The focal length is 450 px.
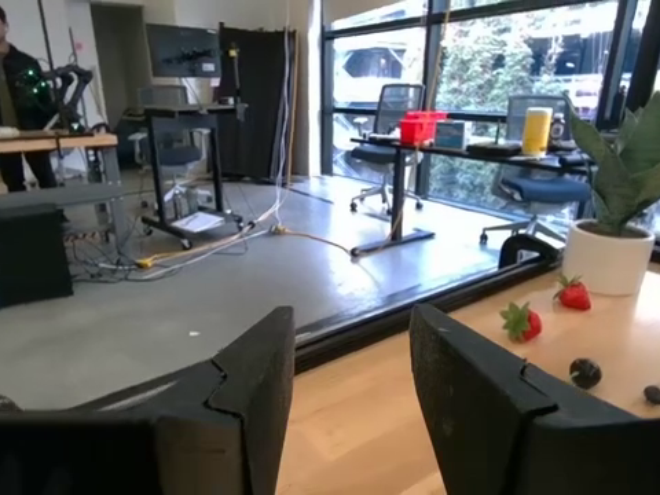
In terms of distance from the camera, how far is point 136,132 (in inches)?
126.29

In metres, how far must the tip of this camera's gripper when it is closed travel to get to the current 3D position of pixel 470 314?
0.436

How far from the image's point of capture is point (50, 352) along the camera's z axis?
188.3 centimetres

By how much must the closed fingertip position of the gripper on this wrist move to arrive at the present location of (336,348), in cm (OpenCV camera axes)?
(-0.1, 7.6, 31.6)

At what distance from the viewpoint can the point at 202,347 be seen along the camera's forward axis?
1.942 meters

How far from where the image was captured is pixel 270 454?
7.6cm

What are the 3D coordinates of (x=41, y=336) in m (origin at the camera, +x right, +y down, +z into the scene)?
(-1.339, 0.412, 2.001)

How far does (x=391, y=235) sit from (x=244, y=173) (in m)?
2.119

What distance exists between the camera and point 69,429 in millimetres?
34

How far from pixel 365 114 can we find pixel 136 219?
2.417 m

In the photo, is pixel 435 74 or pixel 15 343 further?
pixel 435 74

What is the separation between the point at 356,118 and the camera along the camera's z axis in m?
4.560

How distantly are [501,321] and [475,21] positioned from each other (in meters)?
3.705

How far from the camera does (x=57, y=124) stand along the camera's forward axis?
262.4 centimetres

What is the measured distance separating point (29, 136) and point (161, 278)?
102.9cm

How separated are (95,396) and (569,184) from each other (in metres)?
2.836

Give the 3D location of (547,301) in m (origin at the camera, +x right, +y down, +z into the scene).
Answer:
(0.266, 0.066, 0.550)

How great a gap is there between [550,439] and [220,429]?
39 mm

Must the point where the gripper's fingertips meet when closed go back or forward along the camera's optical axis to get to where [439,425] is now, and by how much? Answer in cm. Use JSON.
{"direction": "back", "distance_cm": 2.3}

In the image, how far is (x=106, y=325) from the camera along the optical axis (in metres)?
2.101

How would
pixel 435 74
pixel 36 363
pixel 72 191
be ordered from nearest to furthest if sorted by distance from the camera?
pixel 36 363
pixel 72 191
pixel 435 74

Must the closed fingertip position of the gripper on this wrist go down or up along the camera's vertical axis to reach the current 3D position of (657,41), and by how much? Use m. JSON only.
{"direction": "up", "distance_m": 0.398}

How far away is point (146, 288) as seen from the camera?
2.497 metres

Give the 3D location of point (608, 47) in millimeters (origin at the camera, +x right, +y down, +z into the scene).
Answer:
(1854, -1335, 3016)

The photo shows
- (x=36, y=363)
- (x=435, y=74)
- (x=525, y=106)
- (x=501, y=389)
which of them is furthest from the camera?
(x=435, y=74)

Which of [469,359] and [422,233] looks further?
[422,233]

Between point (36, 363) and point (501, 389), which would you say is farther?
point (36, 363)
